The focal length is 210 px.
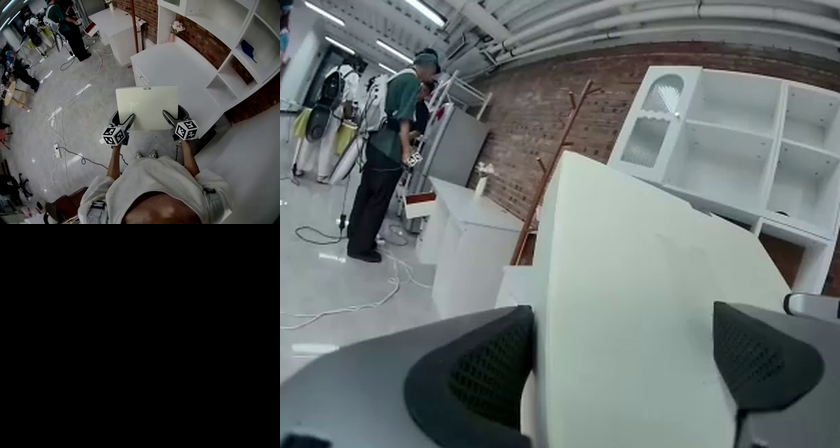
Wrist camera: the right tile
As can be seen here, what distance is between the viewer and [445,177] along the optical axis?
7.792ft

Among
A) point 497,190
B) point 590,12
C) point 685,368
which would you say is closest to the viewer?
point 685,368

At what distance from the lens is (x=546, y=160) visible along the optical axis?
5.782 feet

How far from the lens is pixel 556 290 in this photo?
0.078 m

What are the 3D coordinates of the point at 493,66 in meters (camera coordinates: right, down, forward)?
(-1.268, -2.539, 3.009)

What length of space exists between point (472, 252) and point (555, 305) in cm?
134.8

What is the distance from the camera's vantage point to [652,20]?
995 mm

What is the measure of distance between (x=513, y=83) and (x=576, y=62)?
1.177m

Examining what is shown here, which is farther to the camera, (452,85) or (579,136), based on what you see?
(452,85)

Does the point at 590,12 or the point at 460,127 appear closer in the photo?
the point at 590,12

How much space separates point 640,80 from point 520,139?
1.309m

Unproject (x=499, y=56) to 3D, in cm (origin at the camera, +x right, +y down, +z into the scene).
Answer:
(-101.6, -234.2, 255.6)

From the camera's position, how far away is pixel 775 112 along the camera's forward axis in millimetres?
496

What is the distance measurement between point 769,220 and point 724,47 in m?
1.350

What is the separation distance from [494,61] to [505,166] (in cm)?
199.5

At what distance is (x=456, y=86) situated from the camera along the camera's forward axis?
2583mm

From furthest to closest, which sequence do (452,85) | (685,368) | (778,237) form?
(452,85) → (778,237) → (685,368)

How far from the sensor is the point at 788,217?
430mm

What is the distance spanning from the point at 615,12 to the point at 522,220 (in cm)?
202.9

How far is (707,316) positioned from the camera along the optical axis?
88mm

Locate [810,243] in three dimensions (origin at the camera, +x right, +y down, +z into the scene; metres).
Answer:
(0.903, 0.110, 0.414)

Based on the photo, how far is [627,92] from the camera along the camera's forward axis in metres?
1.316
